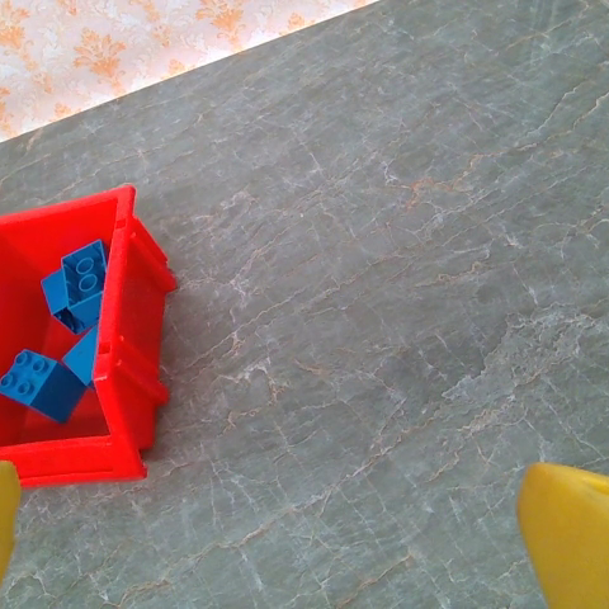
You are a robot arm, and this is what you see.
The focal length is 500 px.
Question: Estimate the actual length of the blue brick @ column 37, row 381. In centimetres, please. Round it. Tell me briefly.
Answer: My estimate is 5 cm.

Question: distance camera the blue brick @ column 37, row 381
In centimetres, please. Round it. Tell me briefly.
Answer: Maybe 31 cm.

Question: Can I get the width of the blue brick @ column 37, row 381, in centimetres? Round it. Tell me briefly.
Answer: Roughly 3 cm.

